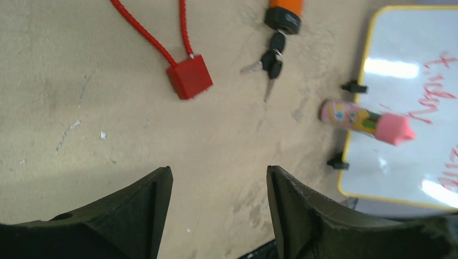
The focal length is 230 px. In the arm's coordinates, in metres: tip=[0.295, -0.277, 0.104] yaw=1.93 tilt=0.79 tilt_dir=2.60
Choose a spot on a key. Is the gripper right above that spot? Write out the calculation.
Key: pixel (263, 64)
Spot straight below the gripper: (159, 127)
Gap right in the picture ~ 0.131 m
Gap up in the picture ~ 0.051 m
Picture right, in the arm's axes = (cos(yaw), sin(yaw)) = (cos(1.93), sin(1.93)) = (-0.352, 0.936)
Picture up, in the arm's axes = (-sin(yaw), cos(yaw)) = (-0.936, -0.352)
Move = gap right * picture right + gap up * picture up = 0.131 * (-0.352, 0.936) + 0.051 * (-0.936, -0.352) = (-0.094, 0.105) m
New position = tip + move = (0.295, -0.277) + (-0.094, 0.105) = (0.201, -0.172) m
Length of the move = sqrt((-0.094)**2 + 0.105**2) = 0.141 m
Lined up (within 0.02 m)? 0.141 >= 0.02, so no
